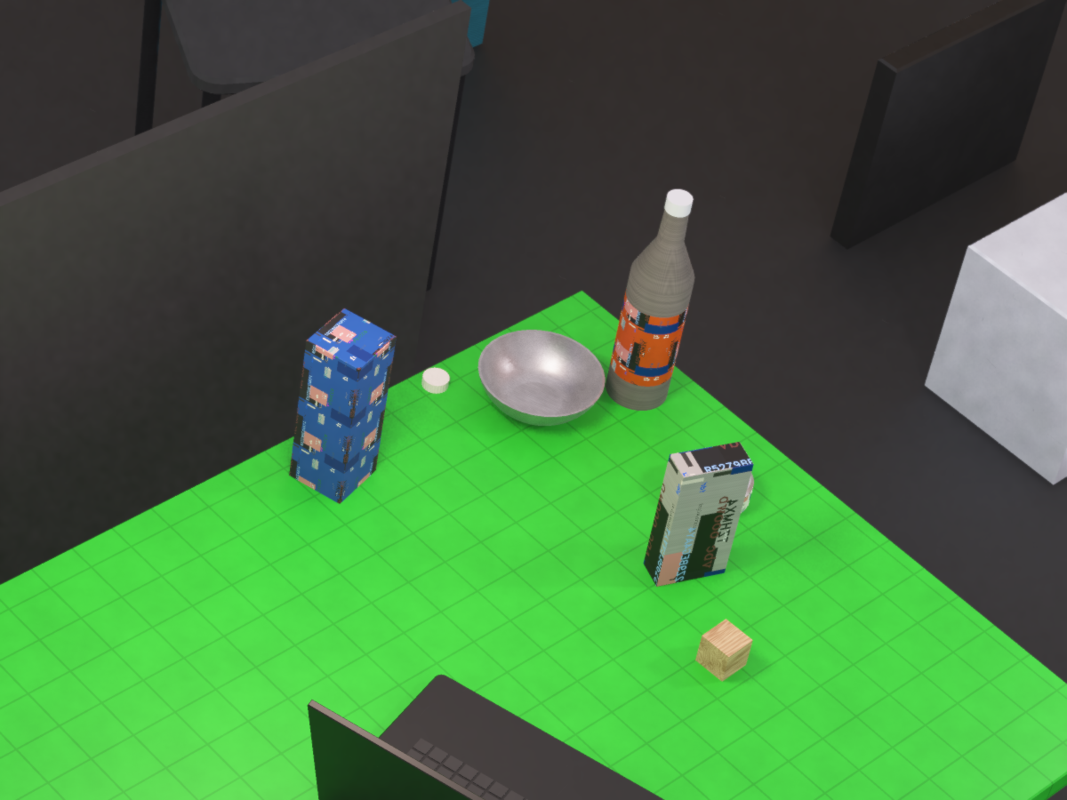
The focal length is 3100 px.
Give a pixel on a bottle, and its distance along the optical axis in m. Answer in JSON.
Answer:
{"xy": [653, 313], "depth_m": 3.623}

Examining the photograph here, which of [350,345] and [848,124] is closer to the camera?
[350,345]

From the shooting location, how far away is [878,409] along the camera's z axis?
4933 millimetres

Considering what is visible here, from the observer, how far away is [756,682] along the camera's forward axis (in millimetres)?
3428

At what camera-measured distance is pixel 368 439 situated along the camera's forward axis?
351.9cm

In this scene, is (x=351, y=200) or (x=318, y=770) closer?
(x=318, y=770)

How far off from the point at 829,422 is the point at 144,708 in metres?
1.865

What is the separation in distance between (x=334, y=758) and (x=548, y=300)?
78.79 inches

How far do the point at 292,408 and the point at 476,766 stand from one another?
3.100ft

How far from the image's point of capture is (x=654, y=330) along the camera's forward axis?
3.639 m

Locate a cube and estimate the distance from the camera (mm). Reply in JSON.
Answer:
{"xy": [724, 650], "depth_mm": 3400}

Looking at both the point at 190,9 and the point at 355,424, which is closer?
the point at 355,424

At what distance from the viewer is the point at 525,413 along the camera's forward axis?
142.67 inches

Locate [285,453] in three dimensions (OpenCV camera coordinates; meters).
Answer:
(-0.287, 0.062, 3.585)

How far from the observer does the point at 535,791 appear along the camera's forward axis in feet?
10.663

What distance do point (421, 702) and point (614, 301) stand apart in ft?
5.903

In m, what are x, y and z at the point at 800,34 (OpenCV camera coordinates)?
(0.488, -0.669, 5.662)

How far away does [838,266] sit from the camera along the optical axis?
5.183 metres

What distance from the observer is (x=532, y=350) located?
373.9 cm
